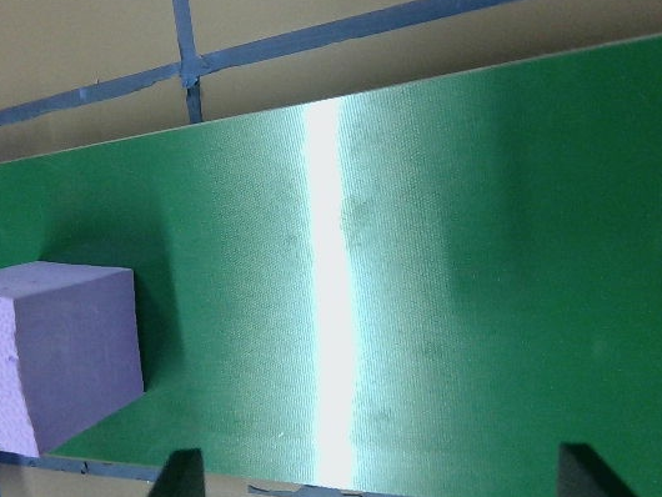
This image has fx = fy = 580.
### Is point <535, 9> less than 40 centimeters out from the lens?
yes

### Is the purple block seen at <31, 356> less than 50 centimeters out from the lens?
yes

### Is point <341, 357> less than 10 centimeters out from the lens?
no

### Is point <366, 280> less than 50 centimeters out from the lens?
yes

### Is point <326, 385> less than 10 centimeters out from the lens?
no

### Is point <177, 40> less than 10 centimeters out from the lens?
no

